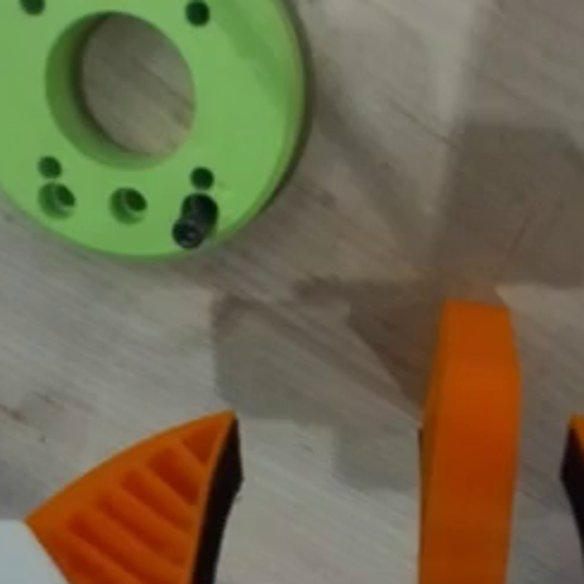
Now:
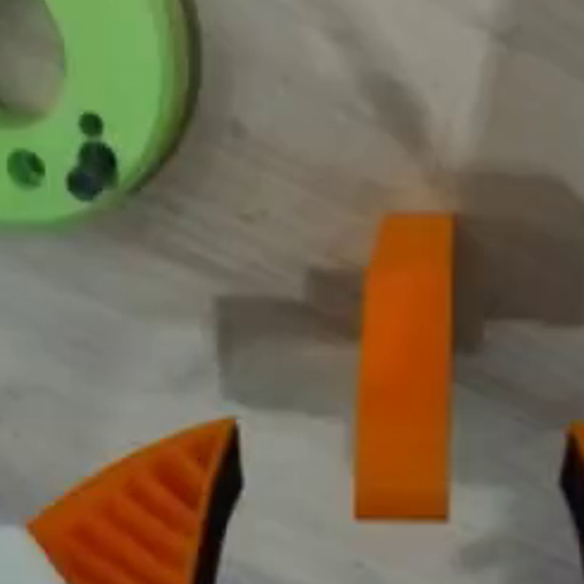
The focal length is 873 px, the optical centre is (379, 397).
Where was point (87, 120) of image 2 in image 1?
[198, 173]
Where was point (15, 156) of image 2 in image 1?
[119, 192]
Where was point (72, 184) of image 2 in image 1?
[177, 233]
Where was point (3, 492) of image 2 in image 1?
[15, 491]
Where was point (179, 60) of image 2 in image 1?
[296, 133]
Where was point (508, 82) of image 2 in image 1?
out of view
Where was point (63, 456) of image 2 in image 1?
[84, 466]
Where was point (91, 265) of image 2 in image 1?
[157, 296]
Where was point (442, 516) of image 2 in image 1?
out of view
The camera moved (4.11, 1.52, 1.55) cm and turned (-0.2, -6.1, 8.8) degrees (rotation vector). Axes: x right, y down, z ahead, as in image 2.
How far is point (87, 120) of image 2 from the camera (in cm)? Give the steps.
In image 1: (198, 173)
Lens distortion: small
With the camera's turn undone = (198, 173) rotated by (0.2, 6.1, -8.8) degrees = (261, 197)
Shift in x = 261 - 87 = 174 px
Pixels from centre = 261 - 379 = -118 px
Depth = (focal length × move right - pixels from centre × move ahead) / shift = (873 × 4.11 - (-118) × 1.55) / 174 = (3588.03 - (-182.9)) / 174 = 3770.93 / 174 = 21.7 cm
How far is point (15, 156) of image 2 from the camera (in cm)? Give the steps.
In image 1: (119, 192)
Lens distortion: small
With the camera's turn undone = (119, 192) rotated by (0.2, 6.1, -8.8) degrees = (189, 228)
Shift in x = 189 - 15 = 174 px
Pixels from centre = 189 - 379 = -190 px
Depth = (focal length × move right - pixels from centre × move ahead) / shift = (873 × 4.11 - (-190) × 1.55) / 174 = (3588.03 - (-294.5)) / 174 = 3882.53 / 174 = 22.3 cm
